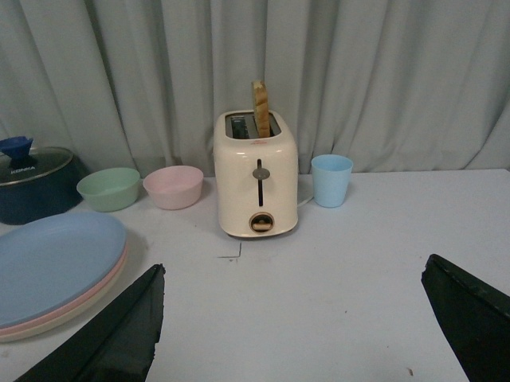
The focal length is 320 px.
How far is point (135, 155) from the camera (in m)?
0.694
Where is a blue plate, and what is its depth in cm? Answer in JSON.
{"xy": [57, 256], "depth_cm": 49.7}
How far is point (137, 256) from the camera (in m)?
0.505
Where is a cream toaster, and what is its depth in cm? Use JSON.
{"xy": [256, 167], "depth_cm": 45.7}
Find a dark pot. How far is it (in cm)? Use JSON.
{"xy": [40, 181], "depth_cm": 56.5}
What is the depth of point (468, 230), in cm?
54.2
